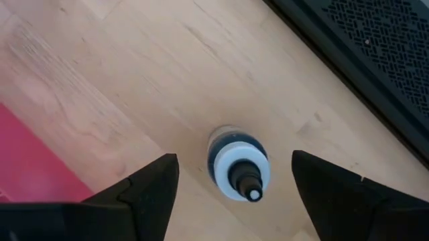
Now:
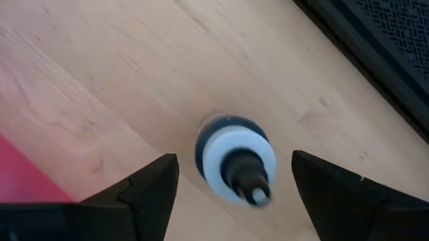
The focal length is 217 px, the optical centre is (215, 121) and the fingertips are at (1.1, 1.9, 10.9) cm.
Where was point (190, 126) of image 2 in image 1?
[201, 137]
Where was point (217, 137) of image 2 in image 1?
[225, 146]
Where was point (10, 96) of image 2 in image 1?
[50, 110]
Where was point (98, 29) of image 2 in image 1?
[124, 54]
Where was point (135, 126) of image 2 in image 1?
[153, 136]
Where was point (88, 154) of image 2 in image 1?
[113, 160]
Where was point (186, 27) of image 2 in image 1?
[198, 51]
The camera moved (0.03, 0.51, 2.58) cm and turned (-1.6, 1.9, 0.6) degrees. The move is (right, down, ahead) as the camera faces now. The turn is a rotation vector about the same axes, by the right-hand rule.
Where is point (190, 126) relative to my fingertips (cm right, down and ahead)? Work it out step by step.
Match in image 1: (201, 137)
Lens distortion: small
Corrected for the turn = (201, 137) rotated by (1.6, -1.9, -0.6) degrees = (194, 131)
Disparity in y = 131 − 126 = 5 px, too small to triangulate
Depth ≈ 16.8 cm
Right of the camera = (x − centre x) × depth ÷ focal length = (190 − 215) × 16.8 ÷ 217 = -1.9 cm
Down from the camera = (y − centre y) × depth ÷ focal length = (126 − 121) × 16.8 ÷ 217 = 0.4 cm
Offset = (right, down, depth) − fingertips = (-1.9, 0.4, 16.8) − (1.1, 1.9, 10.9) = (-3.0, -1.5, 5.9) cm
If I closed now, would that point be between the fingertips? no
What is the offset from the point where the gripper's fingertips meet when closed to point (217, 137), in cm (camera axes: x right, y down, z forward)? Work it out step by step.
Match in image 1: (225, 146)
Lens distortion: small
Corrected for the turn = (225, 146) rotated by (1.6, -1.9, -0.6) degrees = (218, 140)
Disparity in y = 140 − 137 = 3 px, too small to triangulate
Depth ≈ 7.9 cm
Right of the camera = (x − centre x) × depth ÷ focal length = (217 − 215) × 7.9 ÷ 217 = 0.1 cm
Down from the camera = (y − centre y) × depth ÷ focal length = (137 − 121) × 7.9 ÷ 217 = 0.6 cm
Offset = (right, down, depth) − fingertips = (0.1, 0.6, 7.9) − (1.1, 1.9, 10.9) = (-1.0, -1.3, -3.0) cm
If I closed now, would that point be between the fingertips? no
